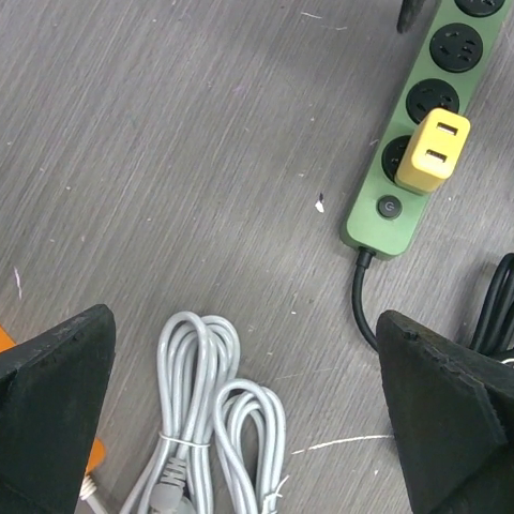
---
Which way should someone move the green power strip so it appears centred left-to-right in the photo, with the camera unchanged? Left
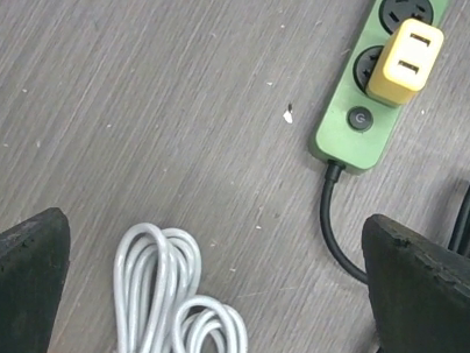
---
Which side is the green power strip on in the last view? Right
